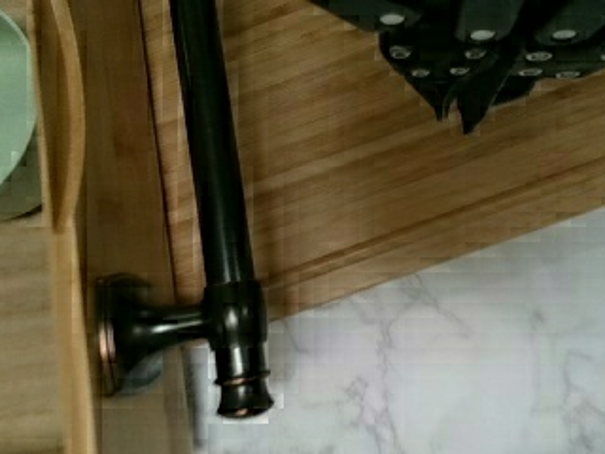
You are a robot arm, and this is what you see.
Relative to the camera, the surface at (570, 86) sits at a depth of 317 mm.
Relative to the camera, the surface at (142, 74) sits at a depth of 344 mm.
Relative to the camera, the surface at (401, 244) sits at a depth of 322 mm.
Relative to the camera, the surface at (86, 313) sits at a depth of 243 mm.
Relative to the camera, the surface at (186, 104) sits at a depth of 277 mm.
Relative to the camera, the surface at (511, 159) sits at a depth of 318 mm.
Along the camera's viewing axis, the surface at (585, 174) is 311 mm out.
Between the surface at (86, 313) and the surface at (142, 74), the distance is 158 mm.
